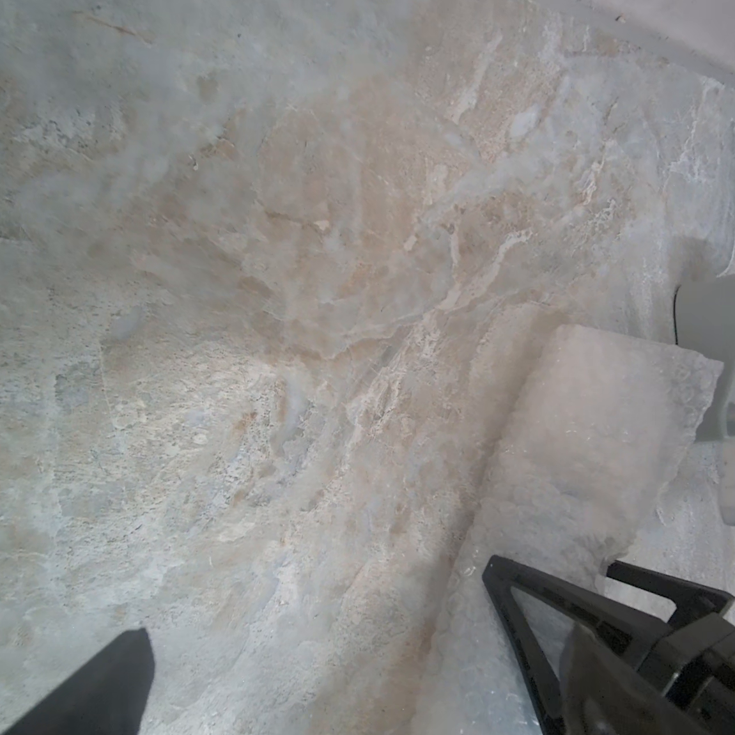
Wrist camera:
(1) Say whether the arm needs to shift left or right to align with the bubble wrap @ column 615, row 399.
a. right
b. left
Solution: a.
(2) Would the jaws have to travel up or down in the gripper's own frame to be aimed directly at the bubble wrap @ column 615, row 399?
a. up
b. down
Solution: b.
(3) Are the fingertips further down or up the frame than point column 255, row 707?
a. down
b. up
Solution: b.
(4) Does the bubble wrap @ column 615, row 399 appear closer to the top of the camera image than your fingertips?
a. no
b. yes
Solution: b.
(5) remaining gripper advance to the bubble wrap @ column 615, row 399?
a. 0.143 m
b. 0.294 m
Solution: a.
